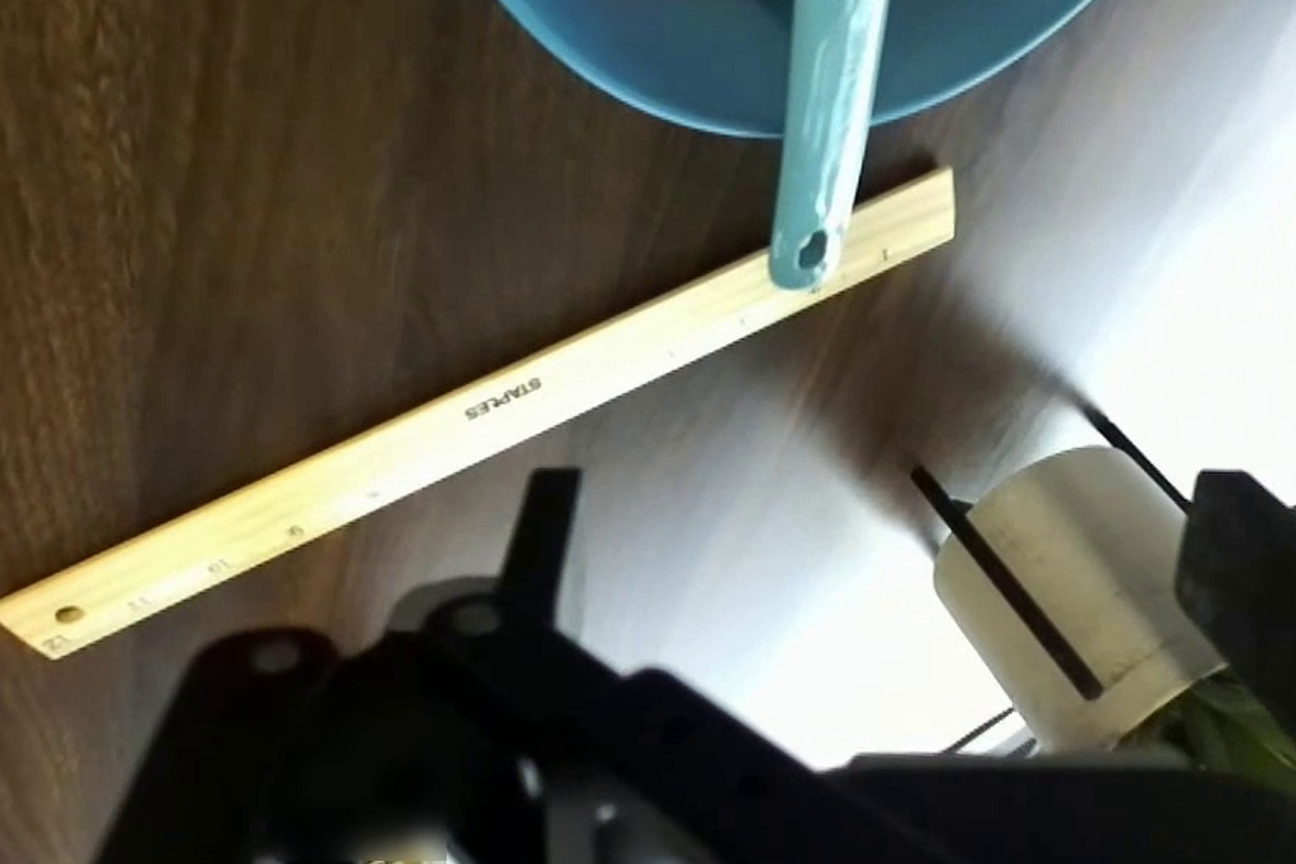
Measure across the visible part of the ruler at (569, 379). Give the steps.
Physical size: about 31.3 cm
Opposite edges: (13, 637), (955, 202)
Apparent size = sqrt((955 - 13)^2 + (637 - 202)^2) = 1038 px
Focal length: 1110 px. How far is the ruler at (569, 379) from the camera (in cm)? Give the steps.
Distance = focal length * physical size / apparent size = 1110 * 31.3 / 1038 = 33.5 cm
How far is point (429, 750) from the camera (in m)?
0.11
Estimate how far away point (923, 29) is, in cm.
25.1
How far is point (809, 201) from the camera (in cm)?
23.6
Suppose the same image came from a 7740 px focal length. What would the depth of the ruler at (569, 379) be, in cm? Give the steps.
Distance = focal length * physical size / apparent size = 7740 * 31.3 / 1038 = 233.4 cm
